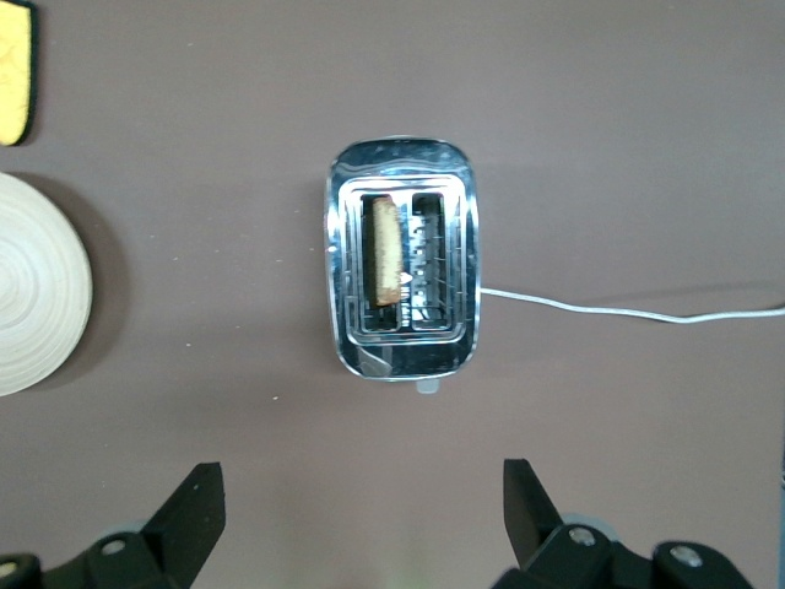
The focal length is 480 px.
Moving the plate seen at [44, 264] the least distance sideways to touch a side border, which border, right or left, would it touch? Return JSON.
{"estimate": "left"}
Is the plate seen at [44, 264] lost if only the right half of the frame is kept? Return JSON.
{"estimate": "yes"}
